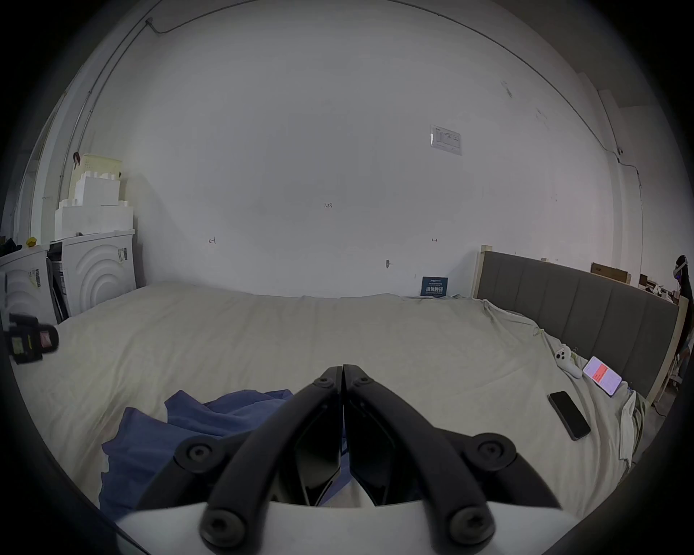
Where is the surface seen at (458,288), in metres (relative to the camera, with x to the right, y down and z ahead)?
(0.698, 0.065, 1.172)

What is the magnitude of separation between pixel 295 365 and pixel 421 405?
298 mm

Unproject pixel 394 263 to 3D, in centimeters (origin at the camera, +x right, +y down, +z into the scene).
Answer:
(25.5, -8.1, 109.7)

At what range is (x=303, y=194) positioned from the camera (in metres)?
0.972

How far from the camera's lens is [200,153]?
2.759 feet

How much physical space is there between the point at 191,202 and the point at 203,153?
0.979 feet

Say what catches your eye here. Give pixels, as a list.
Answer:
- grey headboard [578,300]

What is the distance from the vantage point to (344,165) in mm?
961

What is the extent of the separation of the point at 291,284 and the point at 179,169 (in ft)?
3.285

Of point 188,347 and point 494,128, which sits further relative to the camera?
point 494,128

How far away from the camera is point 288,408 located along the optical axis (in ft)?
0.212

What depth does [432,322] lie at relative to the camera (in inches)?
28.96

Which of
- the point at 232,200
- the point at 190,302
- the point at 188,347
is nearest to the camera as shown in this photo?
the point at 188,347

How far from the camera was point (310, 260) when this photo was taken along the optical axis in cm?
104.7

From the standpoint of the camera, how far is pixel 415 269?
3.666 feet

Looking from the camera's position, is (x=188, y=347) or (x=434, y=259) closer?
(x=188, y=347)

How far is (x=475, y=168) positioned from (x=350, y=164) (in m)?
0.805

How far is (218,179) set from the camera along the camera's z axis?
35.29 inches
